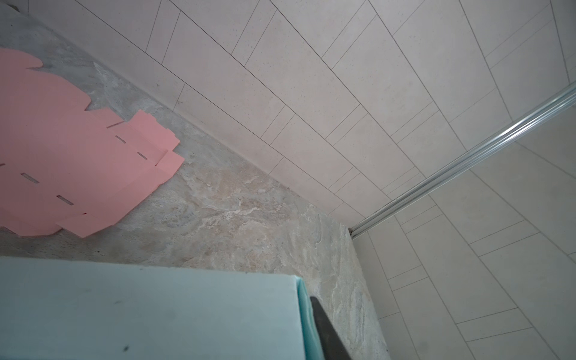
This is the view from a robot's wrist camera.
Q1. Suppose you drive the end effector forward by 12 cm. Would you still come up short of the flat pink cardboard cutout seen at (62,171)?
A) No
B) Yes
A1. B) Yes

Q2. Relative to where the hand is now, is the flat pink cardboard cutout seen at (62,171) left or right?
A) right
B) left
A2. B) left

